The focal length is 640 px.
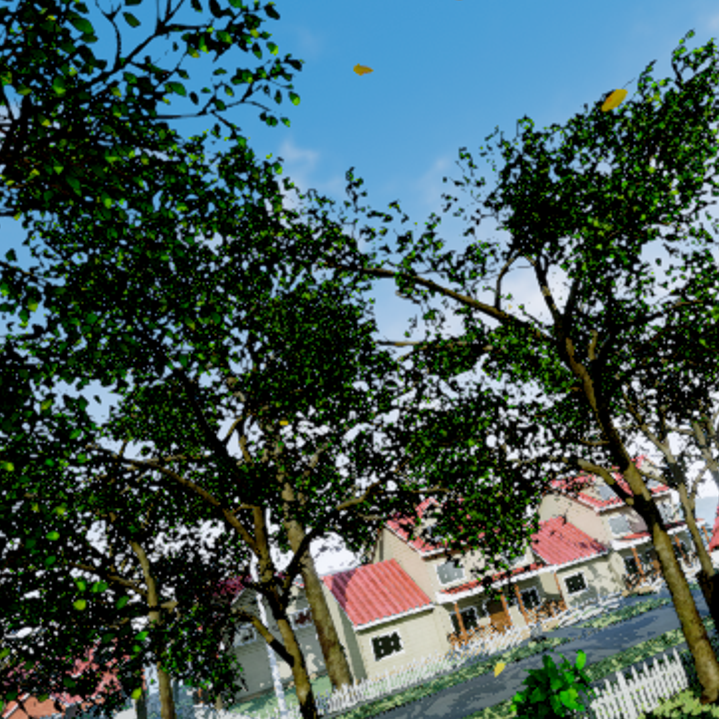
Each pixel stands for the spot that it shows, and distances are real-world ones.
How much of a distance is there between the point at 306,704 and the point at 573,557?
34.1m

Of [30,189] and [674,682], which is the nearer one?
[30,189]

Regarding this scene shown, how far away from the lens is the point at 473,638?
1366 inches

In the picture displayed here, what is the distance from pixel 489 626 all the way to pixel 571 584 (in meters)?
9.69

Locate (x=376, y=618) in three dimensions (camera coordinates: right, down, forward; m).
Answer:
(1.08, 15.24, 35.63)

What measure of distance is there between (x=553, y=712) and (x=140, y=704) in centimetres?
4331

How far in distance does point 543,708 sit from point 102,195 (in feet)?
34.6

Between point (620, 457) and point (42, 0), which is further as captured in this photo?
point (620, 457)

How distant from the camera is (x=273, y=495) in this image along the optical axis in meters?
12.3

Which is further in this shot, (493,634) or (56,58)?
(493,634)

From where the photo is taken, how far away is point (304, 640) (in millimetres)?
50630

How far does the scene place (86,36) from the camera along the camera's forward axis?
5.47 metres

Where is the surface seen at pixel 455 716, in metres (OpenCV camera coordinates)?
(3.40, 12.46, 20.78)

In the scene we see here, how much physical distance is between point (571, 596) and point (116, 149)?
43.6 meters

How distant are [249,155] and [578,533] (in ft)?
148

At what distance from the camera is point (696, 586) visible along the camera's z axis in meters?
36.5

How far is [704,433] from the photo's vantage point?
2788 inches

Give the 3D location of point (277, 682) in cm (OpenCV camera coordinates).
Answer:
(-342, 1378, 2590)

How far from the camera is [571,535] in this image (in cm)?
4529

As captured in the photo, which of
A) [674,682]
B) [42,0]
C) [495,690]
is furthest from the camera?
[495,690]

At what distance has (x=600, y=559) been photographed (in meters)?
43.8

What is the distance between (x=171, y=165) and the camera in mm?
6669

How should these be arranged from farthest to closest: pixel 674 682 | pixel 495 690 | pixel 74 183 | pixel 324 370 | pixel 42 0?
pixel 495 690 → pixel 674 682 → pixel 324 370 → pixel 74 183 → pixel 42 0
